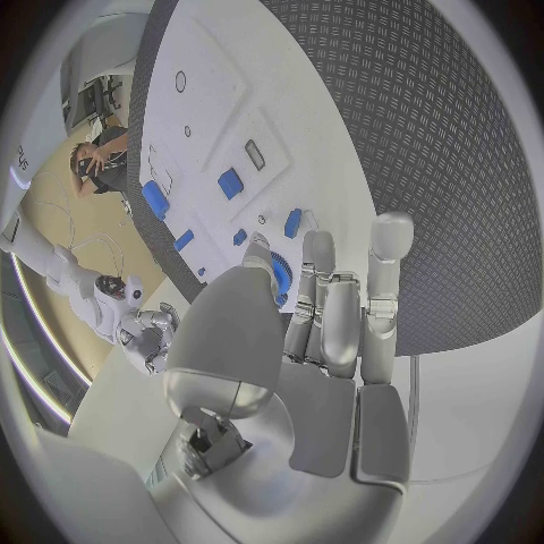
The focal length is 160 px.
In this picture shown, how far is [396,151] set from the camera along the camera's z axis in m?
0.084

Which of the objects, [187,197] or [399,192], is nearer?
[399,192]

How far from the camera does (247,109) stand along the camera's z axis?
0.110m

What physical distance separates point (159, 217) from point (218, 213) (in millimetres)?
157

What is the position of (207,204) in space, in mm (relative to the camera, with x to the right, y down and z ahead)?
(-95, -78, 200)

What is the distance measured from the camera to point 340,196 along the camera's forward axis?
125 millimetres

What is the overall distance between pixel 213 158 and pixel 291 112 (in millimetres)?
100

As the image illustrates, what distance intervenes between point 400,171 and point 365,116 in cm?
4.5

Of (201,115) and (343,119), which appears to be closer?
(343,119)

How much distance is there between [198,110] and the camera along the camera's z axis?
0.388 feet

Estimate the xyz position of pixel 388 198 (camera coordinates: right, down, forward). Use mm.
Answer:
(98, -51, 107)

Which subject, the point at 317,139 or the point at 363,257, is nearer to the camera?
the point at 317,139

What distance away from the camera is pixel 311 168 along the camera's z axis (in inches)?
4.81

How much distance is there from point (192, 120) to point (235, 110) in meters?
0.064

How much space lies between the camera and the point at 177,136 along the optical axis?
0.148 m

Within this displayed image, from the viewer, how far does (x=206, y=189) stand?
0.185 metres

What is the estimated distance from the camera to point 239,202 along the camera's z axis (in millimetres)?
167

